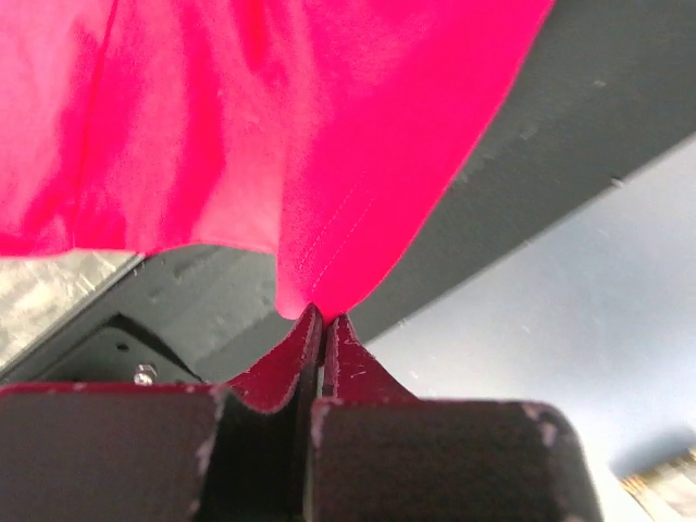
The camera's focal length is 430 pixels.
Question: How far is point 480,370 from where the picture was taken? Tell me briefly.
Answer: The distance between the lens and point 480,370 is 11.2 inches.

Question: How far does point 642,86 sit from point 171,83? Tell me briefly.
Answer: Between point 171,83 and point 642,86, the distance is 7.9 inches.

Question: Distance from camera: which is greater, point 202,89 or point 494,325? Tell me briefly.
Answer: Given point 202,89 and point 494,325, the farther one from the lens is point 494,325.

Question: Going by depth from the camera, is point 171,83 the nearer one relative to point 27,265?
Answer: yep

Question: Need depth of point 184,221 from the camera. Tell me briefly.
Answer: Point 184,221 appears at a camera distance of 7.8 inches.

Question: What is the depth value of point 642,86? Tell me briefly.
Answer: The range from the camera to point 642,86 is 7.3 inches.

